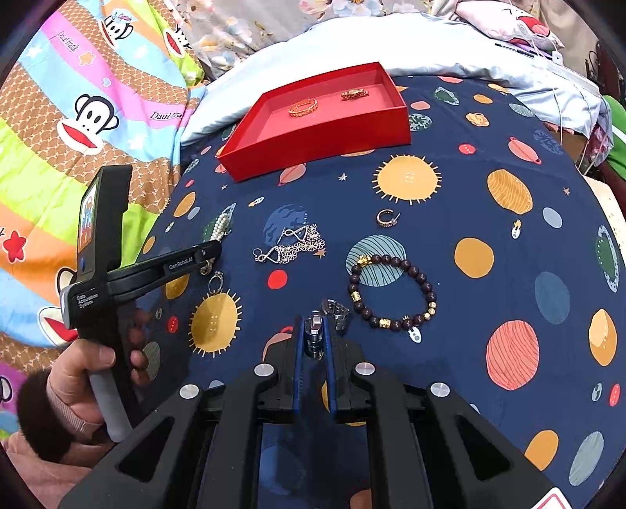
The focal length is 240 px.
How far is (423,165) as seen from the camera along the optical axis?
0.721 feet

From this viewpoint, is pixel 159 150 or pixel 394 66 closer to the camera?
pixel 394 66

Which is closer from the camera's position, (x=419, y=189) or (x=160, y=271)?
(x=160, y=271)

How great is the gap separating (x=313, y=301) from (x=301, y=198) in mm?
120

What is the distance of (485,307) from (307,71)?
567 mm

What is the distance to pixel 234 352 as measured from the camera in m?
0.193

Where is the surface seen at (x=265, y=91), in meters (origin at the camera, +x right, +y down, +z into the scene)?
(-0.111, -0.384, 0.436)

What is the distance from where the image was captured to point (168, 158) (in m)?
0.460

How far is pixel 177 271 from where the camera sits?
16.1 cm

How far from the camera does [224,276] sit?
0.791 ft

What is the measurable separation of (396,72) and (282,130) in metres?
0.251

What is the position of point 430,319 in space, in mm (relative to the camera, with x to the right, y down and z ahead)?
(80, 39, 152)

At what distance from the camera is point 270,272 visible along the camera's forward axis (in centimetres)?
22.2

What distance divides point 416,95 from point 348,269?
326mm

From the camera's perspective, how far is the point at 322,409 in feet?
0.482

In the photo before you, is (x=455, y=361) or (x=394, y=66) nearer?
(x=455, y=361)

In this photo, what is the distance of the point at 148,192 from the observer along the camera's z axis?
0.441 meters
